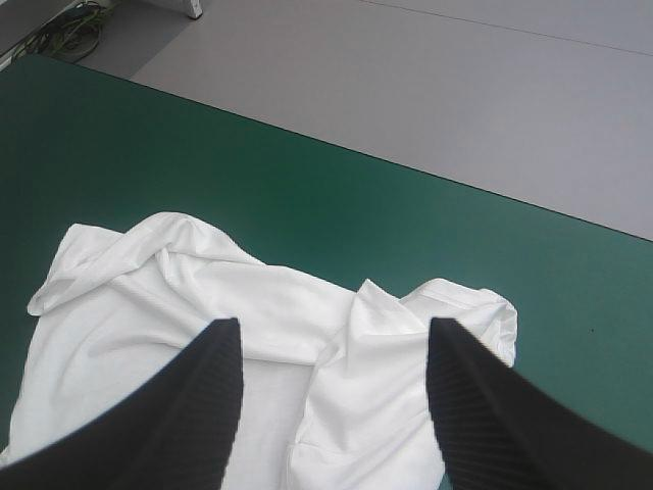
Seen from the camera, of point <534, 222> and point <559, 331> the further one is point <534, 222>.
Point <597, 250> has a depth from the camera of 24 inches.
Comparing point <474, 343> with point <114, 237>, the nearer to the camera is point <474, 343>.
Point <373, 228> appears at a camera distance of 25 inches.
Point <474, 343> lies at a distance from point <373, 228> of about 21 inches.
